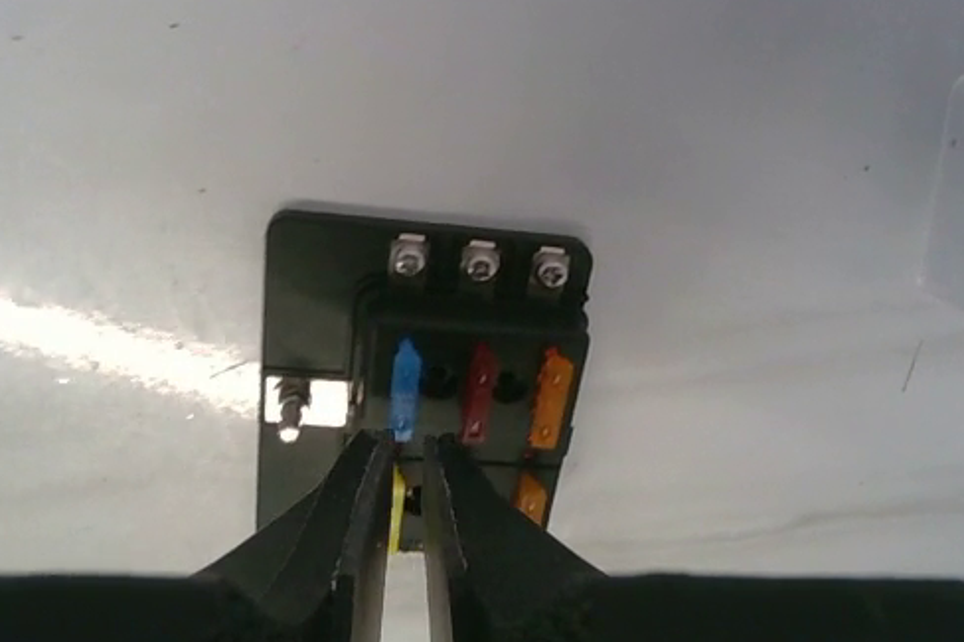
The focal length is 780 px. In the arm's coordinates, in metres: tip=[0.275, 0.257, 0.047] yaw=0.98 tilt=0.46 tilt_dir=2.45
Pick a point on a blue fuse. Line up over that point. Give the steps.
Blue fuse: at (403, 400)
Spot straight below the gripper: (390, 421)
Error right in the image ~ 0.003 m
Error up in the image ~ 0.004 m
Image right, in the arm's axes = (cos(yaw), sin(yaw)) = (cos(0.98), sin(0.98)) = (0.557, 0.830)
Image up, in the arm's axes = (-sin(yaw), cos(yaw)) = (-0.830, 0.557)
Move = error right * image right + error up * image up = 0.003 * (0.557, 0.830) + 0.004 * (-0.830, 0.557) = (-0.002, 0.005) m
Goal = tip + move = (0.275, 0.257) + (-0.002, 0.005) = (0.273, 0.262) m
Length of the move = sqrt((-0.002)**2 + 0.005**2) = 0.005 m
Already lined up (within 0.02 m)? 0.005 < 0.02, so yes
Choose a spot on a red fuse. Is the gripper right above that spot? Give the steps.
Red fuse: at (482, 374)
Spot straight below the gripper: (390, 421)
Error right in the image ~ 0.019 m
Error up in the image ~ 0.009 m
Image right, in the arm's axes = (cos(yaw), sin(yaw)) = (cos(0.98), sin(0.98)) = (0.557, 0.830)
Image up, in the arm's axes = (-sin(yaw), cos(yaw)) = (-0.830, 0.557)
Move = error right * image right + error up * image up = 0.019 * (0.557, 0.830) + 0.009 * (-0.830, 0.557) = (0.003, 0.021) m
Goal = tip + move = (0.275, 0.257) + (0.003, 0.021) = (0.278, 0.278) m
Length of the move = sqrt(0.003**2 + 0.021**2) = 0.021 m
Lined up (within 0.02 m)? 0.021 >= 0.02, so no
